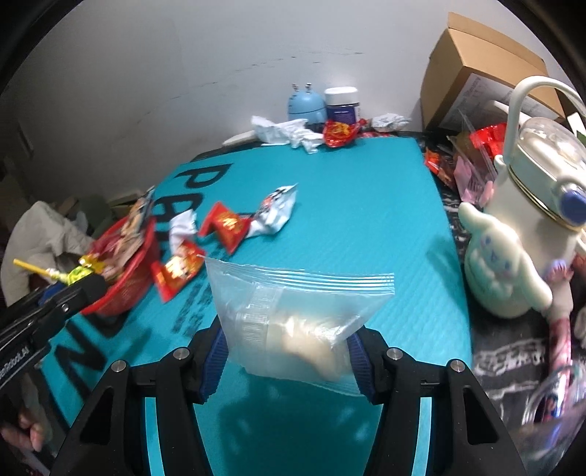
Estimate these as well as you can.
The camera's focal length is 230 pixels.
The distance between the lens and pixel <461, 334> is 12.9 cm.
The distance between the lens and pixel <200, 415> is 14.4 cm.
The distance between the lens and pixel <156, 317> is 22.5 cm.
The distance between the lens and pixel <404, 73> is 31.5 cm.
The distance between the lens and pixel <159, 285> is 23.8 cm.
The distance between the lens and pixel <272, 166> is 38.4 cm.
The depth at pixel <467, 360> is 11.5 cm.
